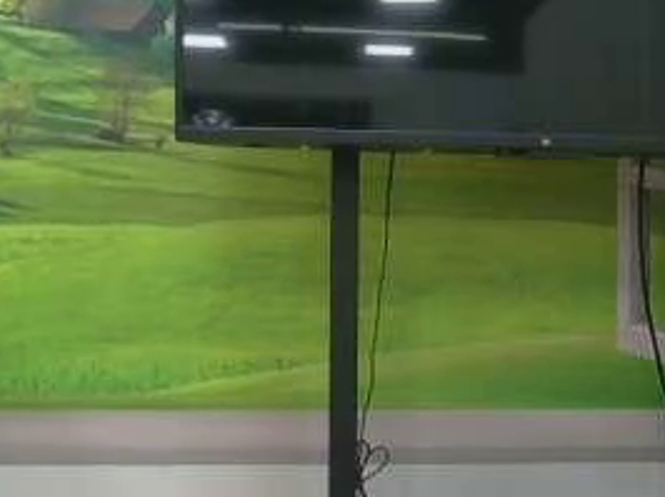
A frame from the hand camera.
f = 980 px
**Question:** Depth of the point at (x=533, y=88) from the viewer?
**Answer:** 129 centimeters

**Question:** Report the depth value at the point at (x=391, y=201).
**Answer:** 154 centimeters

**Question:** Next, the distance between the point at (x=218, y=368) and the point at (x=313, y=273).
**Answer:** 21 centimeters

**Question:** How far away does the point at (x=658, y=273) sit from the point where this was shot?
**Answer:** 151 centimeters

**Question:** how far is the point at (x=658, y=273) from the point at (x=371, y=473) in real life
**Answer:** 55 centimeters

**Question:** Estimate how far from the lens the point at (x=313, y=273) is.
**Answer:** 155 centimeters

**Question:** Estimate how far from the lens the point at (x=393, y=156) is.
**Answer:** 155 centimeters

